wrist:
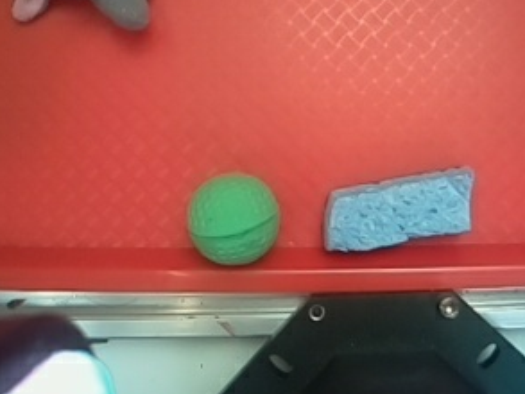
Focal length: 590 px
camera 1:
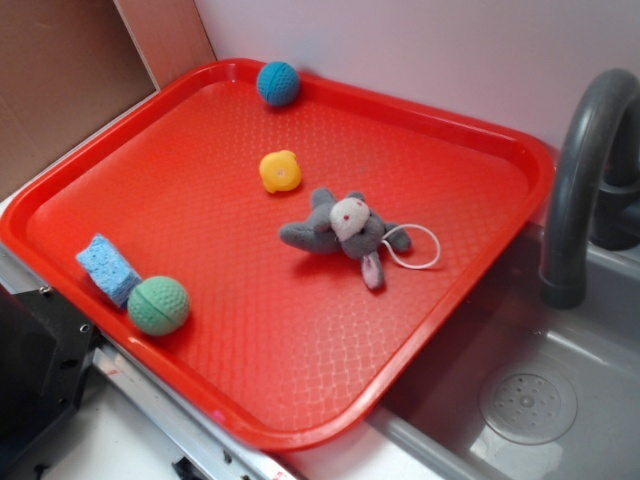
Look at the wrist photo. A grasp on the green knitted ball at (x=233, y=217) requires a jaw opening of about 3.9 cm.
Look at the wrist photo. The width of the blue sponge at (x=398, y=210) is 2.7 cm.
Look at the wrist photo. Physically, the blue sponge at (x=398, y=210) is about 6.6 cm in length.
